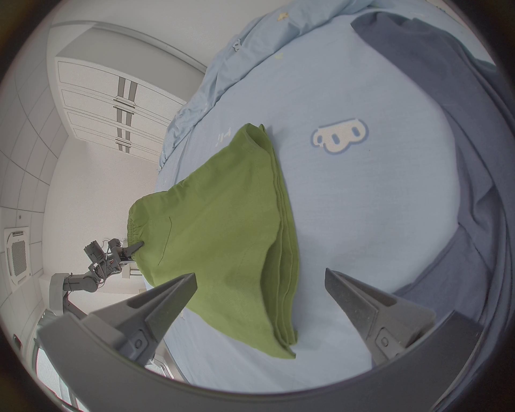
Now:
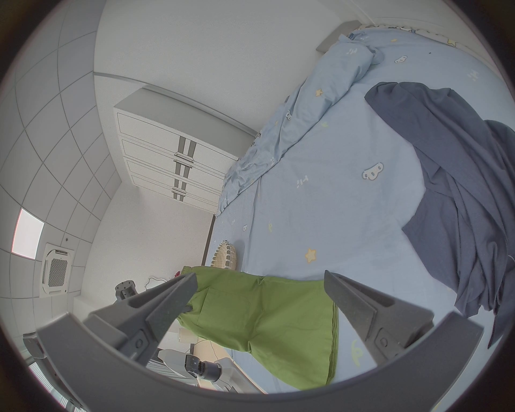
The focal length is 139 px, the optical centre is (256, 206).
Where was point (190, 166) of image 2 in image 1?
[132, 112]
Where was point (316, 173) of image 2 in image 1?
[242, 126]
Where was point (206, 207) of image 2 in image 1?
[152, 158]
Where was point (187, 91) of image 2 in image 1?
[139, 25]
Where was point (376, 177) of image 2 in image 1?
[345, 151]
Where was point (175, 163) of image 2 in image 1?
[116, 109]
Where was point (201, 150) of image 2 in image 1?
[143, 91]
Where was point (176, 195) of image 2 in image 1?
[121, 147]
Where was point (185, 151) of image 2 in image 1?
[125, 95]
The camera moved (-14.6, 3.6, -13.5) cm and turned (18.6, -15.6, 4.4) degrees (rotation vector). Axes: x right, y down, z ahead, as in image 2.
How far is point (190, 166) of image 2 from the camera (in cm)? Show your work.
In image 1: (132, 112)
Lens distortion: too large to triangulate
Depth by eye ≈ 158.3 cm
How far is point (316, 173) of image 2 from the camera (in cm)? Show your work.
In image 1: (242, 126)
Lens distortion: too large to triangulate
Depth by eye ≈ 39.7 cm
